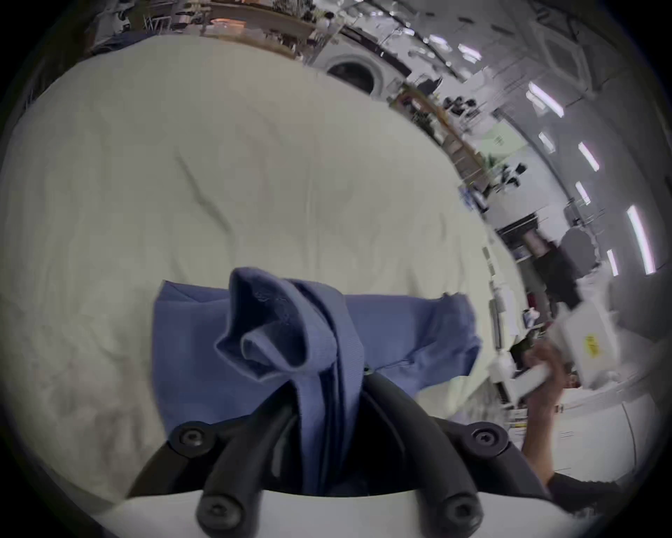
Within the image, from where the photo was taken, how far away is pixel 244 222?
18.6cm

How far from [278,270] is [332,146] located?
25.9cm

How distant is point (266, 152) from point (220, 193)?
97 millimetres

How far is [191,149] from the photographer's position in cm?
16.6

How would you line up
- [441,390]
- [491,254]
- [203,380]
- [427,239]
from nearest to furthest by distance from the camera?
1. [203,380]
2. [441,390]
3. [427,239]
4. [491,254]

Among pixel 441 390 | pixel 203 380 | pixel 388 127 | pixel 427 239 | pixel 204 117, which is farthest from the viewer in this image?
pixel 388 127

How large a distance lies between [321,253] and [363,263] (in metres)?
0.06

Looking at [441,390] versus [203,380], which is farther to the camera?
[441,390]

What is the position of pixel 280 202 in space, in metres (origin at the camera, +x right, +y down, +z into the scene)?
(-0.065, -0.078, 0.218)

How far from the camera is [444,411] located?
0.26 meters

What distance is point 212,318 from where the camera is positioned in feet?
0.36

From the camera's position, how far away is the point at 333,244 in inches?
9.51

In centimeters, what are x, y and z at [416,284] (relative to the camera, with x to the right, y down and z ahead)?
(13.2, 2.4, 31.1)

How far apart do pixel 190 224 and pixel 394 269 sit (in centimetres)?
26.6

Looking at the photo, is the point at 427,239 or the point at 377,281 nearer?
the point at 377,281

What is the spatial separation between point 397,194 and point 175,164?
0.38m

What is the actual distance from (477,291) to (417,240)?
0.938ft

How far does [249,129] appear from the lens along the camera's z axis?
22.5 centimetres

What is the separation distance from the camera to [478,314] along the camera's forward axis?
0.43 meters

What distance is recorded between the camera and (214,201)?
0.17 m

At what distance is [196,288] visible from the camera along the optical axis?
0.469ft

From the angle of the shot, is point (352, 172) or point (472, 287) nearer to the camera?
point (352, 172)

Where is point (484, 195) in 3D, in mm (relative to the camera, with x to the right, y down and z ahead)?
(3120, -1566, 3263)
